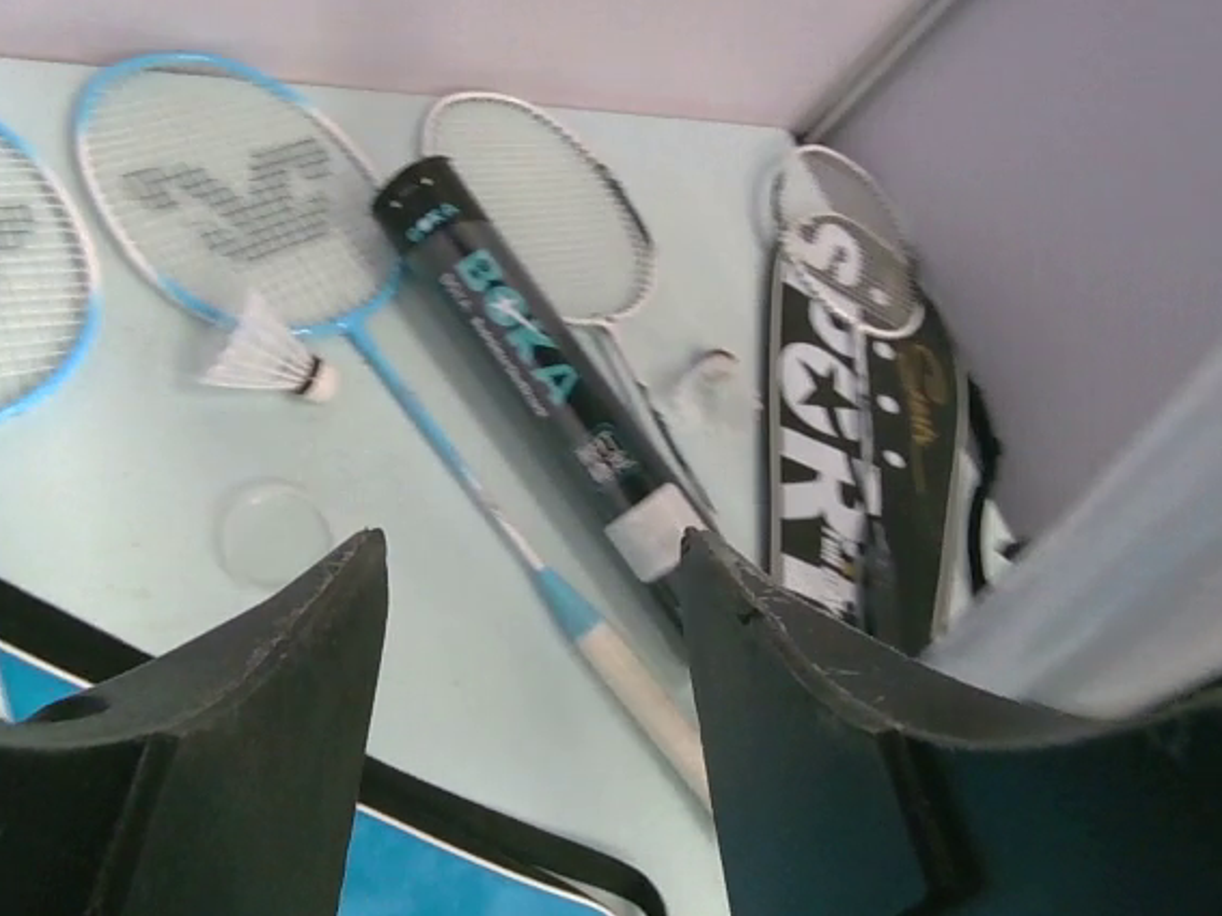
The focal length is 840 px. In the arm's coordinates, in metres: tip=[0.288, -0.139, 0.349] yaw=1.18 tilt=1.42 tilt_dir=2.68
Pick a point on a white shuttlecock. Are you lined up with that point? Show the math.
White shuttlecock: pixel (261, 358)
Spot straight below the gripper: (246, 799)
Offset right in the image ~ -0.037 m
Offset up in the image ~ 0.228 m
Image right, in the arm's axes = (cos(yaw), sin(yaw)) = (cos(1.18), sin(1.18)) = (0.381, 0.925)
Image up, in the arm's axes = (-sin(yaw), cos(yaw)) = (-0.925, 0.381)
Move = offset right * image right + offset up * image up = -0.037 * (0.381, 0.925) + 0.228 * (-0.925, 0.381) = (-0.225, 0.053) m
Goal = tip + move = (0.288, -0.139) + (-0.225, 0.053) = (0.063, -0.086) m
Distance to move = sqrt((-0.225)**2 + 0.053**2) = 0.231 m
Lined up (within 0.02 m)? 0.231 >= 0.02, so no
